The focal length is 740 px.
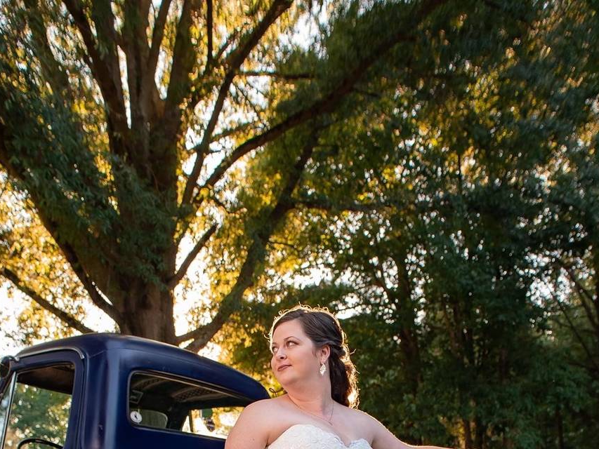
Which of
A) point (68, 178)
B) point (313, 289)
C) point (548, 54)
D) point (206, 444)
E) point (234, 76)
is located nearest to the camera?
point (206, 444)

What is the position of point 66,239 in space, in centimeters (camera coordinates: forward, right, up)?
(1035, -330, -21)

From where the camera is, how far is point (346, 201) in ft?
46.2

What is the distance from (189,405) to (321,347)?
144cm

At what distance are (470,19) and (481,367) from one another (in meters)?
10.8

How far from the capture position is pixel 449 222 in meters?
13.0

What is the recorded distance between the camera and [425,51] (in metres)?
10.5

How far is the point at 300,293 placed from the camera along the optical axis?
58.8 ft

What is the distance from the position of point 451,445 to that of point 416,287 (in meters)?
5.08

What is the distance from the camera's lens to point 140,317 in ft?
38.0

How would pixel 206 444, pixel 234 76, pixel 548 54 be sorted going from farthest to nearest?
pixel 234 76 > pixel 548 54 > pixel 206 444

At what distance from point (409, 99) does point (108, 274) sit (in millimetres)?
5408

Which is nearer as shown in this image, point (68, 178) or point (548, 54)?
point (68, 178)

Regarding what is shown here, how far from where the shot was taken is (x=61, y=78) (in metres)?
8.83

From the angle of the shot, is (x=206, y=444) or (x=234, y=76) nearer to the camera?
(x=206, y=444)

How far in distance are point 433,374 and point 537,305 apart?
374cm

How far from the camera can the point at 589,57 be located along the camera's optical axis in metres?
10.2

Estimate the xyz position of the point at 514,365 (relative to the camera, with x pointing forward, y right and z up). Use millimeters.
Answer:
(18111, 5270, -3454)

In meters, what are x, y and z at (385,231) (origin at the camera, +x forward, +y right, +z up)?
(14.99, 1.76, -0.15)

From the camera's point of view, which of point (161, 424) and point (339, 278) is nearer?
point (161, 424)

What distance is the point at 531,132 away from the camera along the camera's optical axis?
1077 cm

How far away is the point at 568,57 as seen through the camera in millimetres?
10079

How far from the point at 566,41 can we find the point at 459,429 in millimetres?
12991
